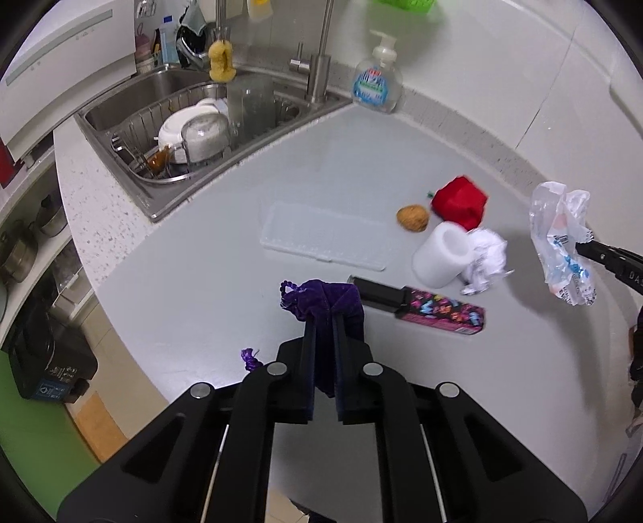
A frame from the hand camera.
camera to the red cloth seen at (460, 200) distance pls
22.7 centimeters

Give me the range from the camera to the soap pump bottle seen at (377, 80).
33.5 centimeters

How far back from the lens is the white roll seen at (442, 256)?
18.0 centimeters

How far from the camera would you say the spot at pixel (492, 342) is?
18.9 centimeters

Could you work out the distance between the white roll seen at (442, 256) and the red cloth seen at (460, 200)?
9.3 centimeters

So how far away from us is the walnut-like brown ball seen at (412, 217) in this picture?
23.5 centimeters

The steel sink seen at (160, 120) or the spot at pixel (157, 190), which one's closer?
the spot at pixel (157, 190)

